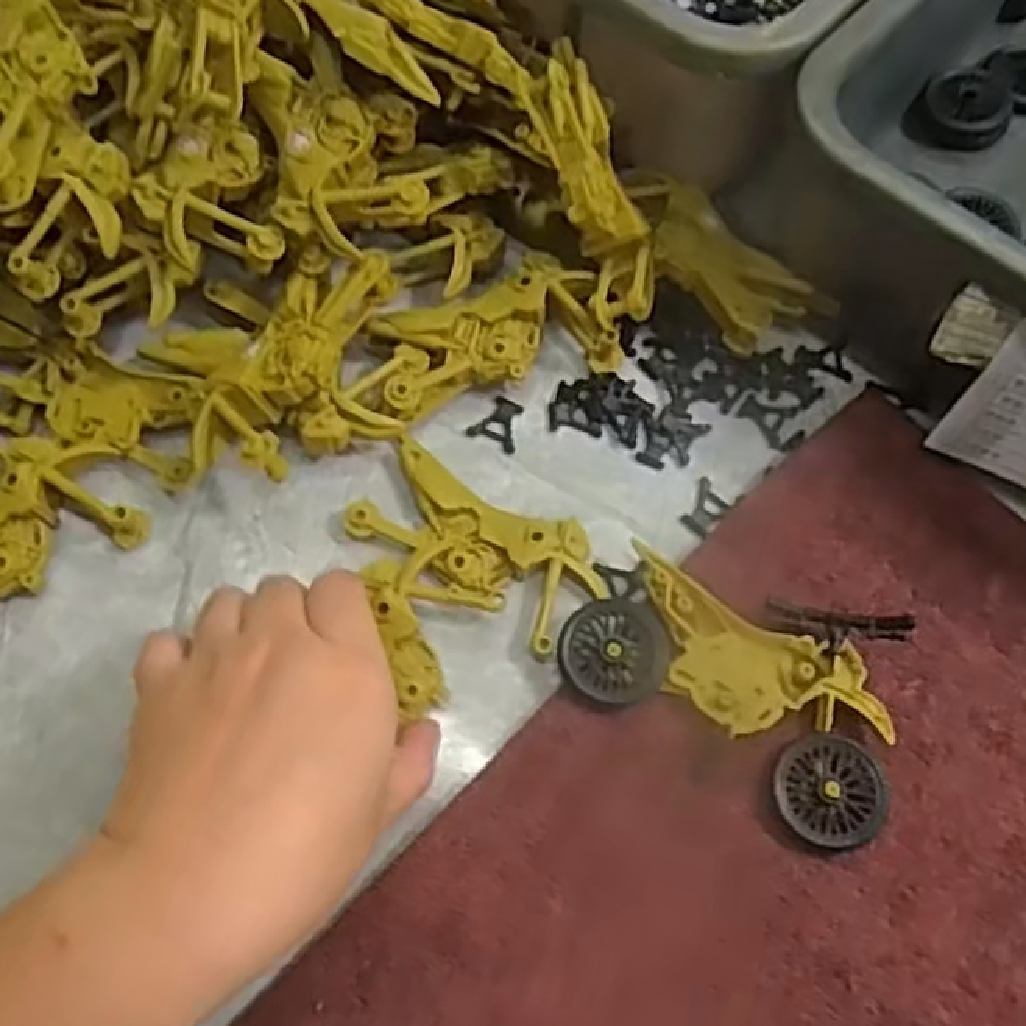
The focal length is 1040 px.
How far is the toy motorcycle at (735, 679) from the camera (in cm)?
36.2
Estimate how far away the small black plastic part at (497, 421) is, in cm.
41.2
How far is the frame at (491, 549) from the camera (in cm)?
38.6
